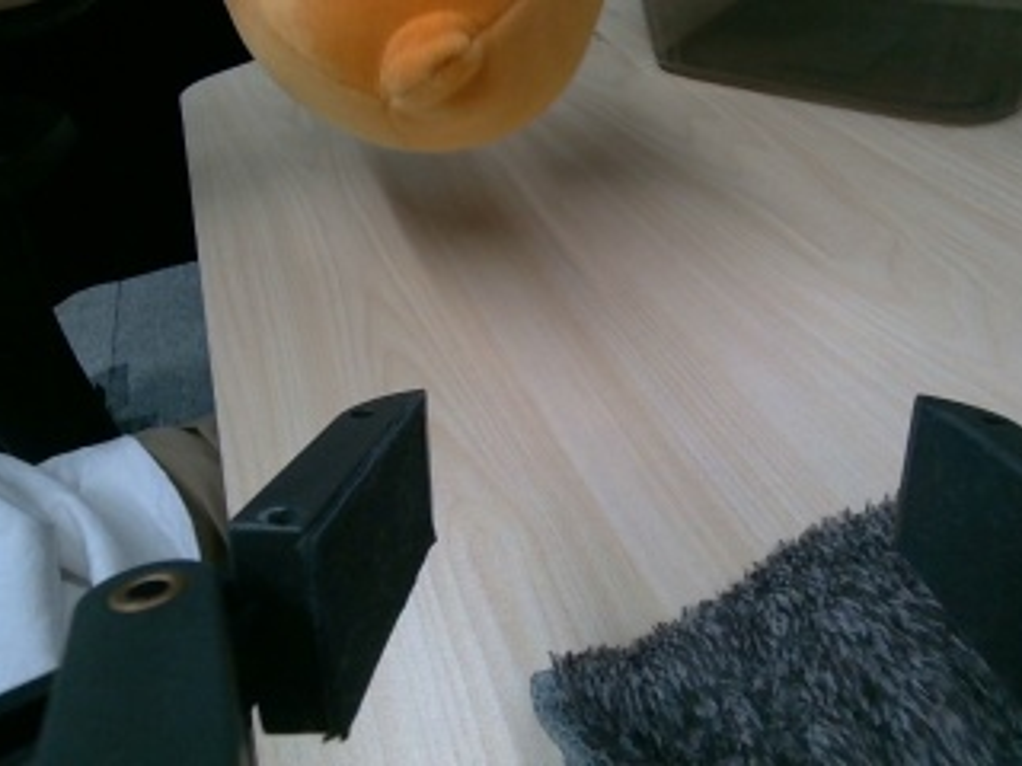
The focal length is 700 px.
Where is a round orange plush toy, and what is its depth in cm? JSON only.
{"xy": [429, 75], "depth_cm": 19.7}
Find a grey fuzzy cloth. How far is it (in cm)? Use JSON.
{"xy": [809, 668], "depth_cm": 14.1}
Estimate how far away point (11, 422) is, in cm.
47.6
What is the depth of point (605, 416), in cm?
22.5
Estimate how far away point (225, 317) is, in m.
0.300
